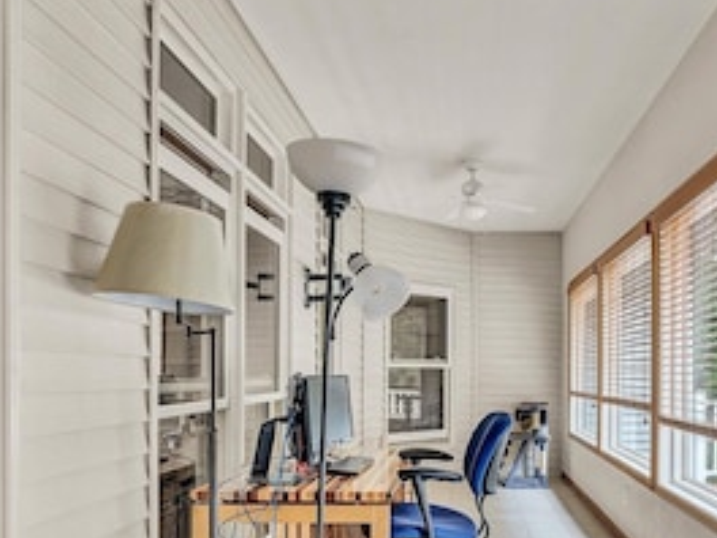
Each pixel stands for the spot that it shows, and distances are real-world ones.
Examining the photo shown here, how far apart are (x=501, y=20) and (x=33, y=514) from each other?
2.69 m

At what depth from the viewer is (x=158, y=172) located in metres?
2.58

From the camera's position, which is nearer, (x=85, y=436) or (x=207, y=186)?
(x=85, y=436)

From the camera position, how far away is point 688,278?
3248mm

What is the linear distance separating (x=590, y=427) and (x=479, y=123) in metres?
3.11

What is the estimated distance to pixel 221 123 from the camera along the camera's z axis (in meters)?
3.33

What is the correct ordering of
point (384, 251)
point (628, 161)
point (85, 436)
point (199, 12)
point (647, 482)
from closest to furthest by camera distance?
point (85, 436) < point (199, 12) < point (647, 482) < point (628, 161) < point (384, 251)

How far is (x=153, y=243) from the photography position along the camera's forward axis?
74.1 inches

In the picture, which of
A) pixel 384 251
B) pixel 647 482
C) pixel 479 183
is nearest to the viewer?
pixel 647 482

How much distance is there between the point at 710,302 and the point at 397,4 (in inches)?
78.6

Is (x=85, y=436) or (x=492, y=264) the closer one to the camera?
(x=85, y=436)

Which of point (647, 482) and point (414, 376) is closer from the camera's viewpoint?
point (647, 482)

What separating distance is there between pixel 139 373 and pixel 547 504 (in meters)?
4.44

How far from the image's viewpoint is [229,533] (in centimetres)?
312

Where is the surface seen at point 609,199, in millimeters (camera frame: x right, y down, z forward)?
(2054, -551, 5059)

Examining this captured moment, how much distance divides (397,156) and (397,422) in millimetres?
2969

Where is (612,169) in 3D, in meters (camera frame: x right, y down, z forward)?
(2.03, -0.77, 4.97)

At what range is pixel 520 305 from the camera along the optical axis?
7.28m

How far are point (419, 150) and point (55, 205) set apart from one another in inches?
135

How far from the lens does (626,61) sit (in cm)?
341

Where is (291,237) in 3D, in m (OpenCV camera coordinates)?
(-0.35, -0.16, 4.48)

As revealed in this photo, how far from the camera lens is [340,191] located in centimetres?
221

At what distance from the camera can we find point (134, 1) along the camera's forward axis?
8.13ft
